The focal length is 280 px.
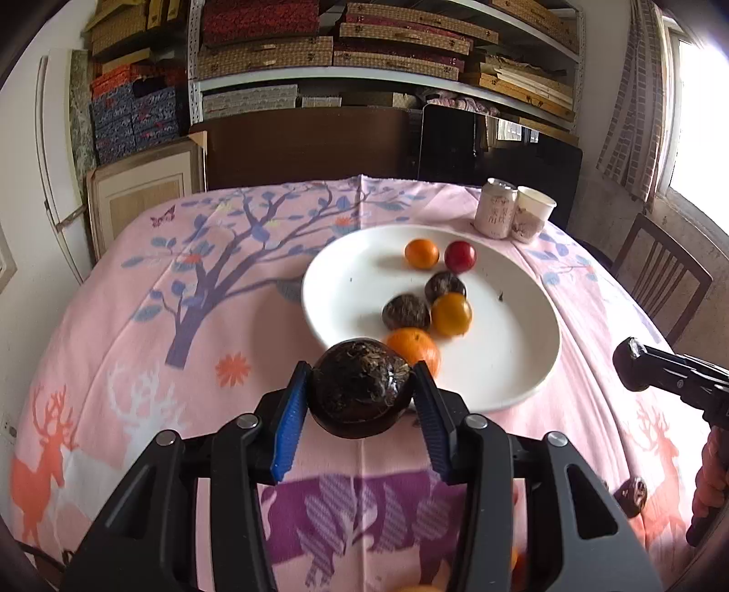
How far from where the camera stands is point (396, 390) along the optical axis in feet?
0.343

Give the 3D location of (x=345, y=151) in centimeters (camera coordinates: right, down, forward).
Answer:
(-5.9, -58.7, 99.8)

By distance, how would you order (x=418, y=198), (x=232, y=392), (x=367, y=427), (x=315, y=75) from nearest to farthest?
1. (x=367, y=427)
2. (x=232, y=392)
3. (x=418, y=198)
4. (x=315, y=75)

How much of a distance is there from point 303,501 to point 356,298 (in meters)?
0.192

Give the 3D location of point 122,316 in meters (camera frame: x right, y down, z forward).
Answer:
(-0.273, 0.019, 0.235)

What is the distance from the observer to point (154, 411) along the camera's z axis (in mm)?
169

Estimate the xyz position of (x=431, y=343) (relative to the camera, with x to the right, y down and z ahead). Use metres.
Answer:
(0.049, 0.030, 0.190)

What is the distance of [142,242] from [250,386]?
355 mm

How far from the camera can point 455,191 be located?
0.557 m

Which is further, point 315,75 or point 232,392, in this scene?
point 315,75

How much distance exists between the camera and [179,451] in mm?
60

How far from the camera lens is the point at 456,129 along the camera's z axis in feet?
3.019

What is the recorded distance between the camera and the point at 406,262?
330mm

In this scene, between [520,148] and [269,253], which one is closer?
[269,253]

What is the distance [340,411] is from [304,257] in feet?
0.881

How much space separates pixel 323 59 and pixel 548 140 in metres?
1.064

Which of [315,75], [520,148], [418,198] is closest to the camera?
[418,198]

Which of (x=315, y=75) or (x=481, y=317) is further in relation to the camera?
(x=315, y=75)

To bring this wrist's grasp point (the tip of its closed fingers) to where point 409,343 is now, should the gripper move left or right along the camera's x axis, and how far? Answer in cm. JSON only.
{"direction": "right", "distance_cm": 3.3}

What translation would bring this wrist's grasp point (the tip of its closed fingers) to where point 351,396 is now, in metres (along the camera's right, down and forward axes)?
(-0.003, 0.001, -0.031)

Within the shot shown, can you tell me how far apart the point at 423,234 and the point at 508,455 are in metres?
0.316

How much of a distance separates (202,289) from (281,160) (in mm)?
887

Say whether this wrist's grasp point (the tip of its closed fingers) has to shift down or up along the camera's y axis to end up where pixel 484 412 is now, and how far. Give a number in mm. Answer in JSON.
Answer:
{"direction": "down", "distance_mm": 38}

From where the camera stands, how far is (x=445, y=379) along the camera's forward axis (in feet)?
0.696

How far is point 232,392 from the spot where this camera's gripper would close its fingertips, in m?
0.126

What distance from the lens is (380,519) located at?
0.136 meters

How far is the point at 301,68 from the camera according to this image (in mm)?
773
